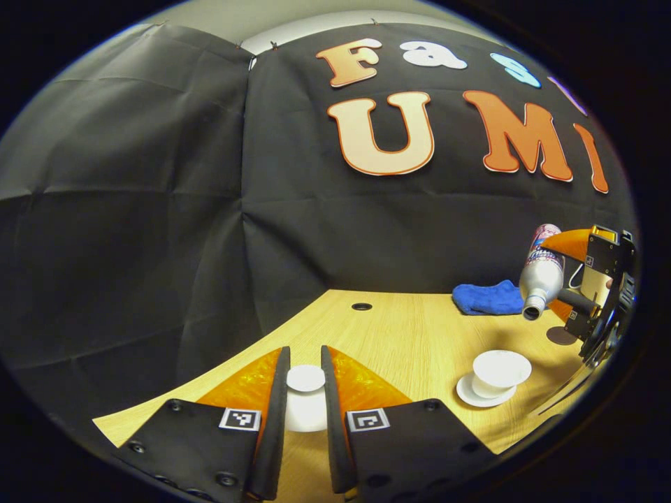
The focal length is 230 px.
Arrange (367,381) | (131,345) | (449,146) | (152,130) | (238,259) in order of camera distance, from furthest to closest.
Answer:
1. (238,259)
2. (449,146)
3. (152,130)
4. (131,345)
5. (367,381)

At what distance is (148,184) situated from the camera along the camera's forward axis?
13.68 inches

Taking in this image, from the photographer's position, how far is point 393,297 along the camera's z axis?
655 millimetres

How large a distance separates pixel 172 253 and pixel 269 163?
465 mm

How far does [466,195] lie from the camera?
1.816 feet

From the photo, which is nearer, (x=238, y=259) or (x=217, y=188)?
(x=217, y=188)

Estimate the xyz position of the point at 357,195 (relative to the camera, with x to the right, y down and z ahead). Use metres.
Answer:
(0.070, -0.191, 0.661)

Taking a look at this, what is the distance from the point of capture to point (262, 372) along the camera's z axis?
9.9 cm

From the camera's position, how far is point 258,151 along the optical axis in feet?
2.235

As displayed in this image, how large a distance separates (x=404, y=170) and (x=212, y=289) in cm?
68.0

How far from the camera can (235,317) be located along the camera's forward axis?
25.45 inches

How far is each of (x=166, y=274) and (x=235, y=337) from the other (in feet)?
1.180

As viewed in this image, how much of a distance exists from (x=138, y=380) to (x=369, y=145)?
0.963 m

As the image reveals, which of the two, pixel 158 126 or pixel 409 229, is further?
pixel 409 229

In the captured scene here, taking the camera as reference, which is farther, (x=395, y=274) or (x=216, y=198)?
(x=395, y=274)

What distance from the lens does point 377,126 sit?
0.593 meters

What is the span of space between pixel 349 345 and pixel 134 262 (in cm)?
47.9

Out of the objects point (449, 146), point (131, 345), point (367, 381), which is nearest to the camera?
point (367, 381)

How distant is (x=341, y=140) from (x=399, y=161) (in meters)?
0.204

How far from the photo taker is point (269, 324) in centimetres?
78.5

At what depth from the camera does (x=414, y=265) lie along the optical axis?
0.652m

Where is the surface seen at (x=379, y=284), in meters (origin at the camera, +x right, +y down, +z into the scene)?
(0.144, 0.119, 0.698)

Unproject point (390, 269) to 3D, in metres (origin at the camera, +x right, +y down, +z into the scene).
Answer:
(0.171, 0.061, 0.677)
